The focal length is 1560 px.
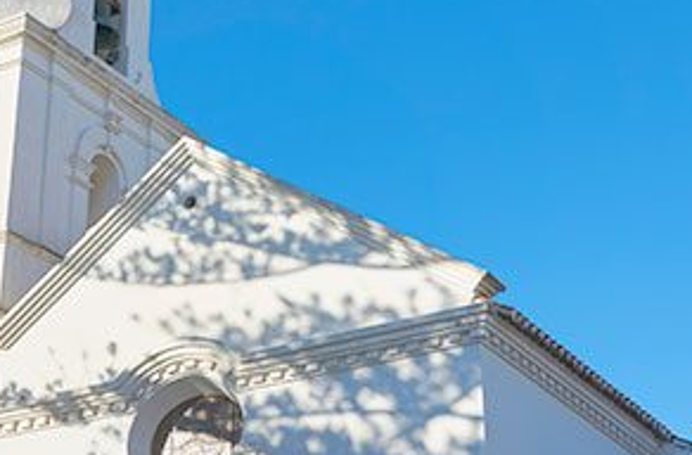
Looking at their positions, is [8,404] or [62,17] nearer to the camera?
[8,404]

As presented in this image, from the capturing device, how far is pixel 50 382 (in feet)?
52.1

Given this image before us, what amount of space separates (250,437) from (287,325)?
111cm

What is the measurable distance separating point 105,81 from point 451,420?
7665mm

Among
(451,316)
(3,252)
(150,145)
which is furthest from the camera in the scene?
(150,145)

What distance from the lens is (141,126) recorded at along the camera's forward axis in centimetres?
1980

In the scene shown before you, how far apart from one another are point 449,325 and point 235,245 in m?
2.67

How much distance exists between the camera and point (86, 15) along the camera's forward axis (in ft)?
63.9

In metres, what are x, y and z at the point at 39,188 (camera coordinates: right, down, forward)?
(-3.52, -0.45, 17.77)

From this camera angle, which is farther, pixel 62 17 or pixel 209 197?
pixel 62 17

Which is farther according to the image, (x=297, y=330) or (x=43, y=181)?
(x=43, y=181)

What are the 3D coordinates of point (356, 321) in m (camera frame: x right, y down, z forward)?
(0.10, 0.86, 14.39)

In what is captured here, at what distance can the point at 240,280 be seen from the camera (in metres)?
15.2

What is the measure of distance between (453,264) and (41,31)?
6730 mm

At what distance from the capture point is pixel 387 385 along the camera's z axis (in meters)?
14.0

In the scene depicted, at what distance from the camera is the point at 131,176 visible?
63.6 feet

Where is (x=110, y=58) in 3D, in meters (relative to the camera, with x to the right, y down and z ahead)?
(-3.07, -2.21, 20.19)

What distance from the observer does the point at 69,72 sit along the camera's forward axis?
18.7m

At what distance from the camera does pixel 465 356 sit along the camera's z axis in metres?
13.7

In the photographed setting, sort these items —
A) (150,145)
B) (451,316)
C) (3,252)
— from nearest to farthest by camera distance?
(451,316)
(3,252)
(150,145)

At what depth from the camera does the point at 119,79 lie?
63.7 feet

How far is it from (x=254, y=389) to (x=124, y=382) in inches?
55.9

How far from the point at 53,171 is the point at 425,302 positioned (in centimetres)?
585
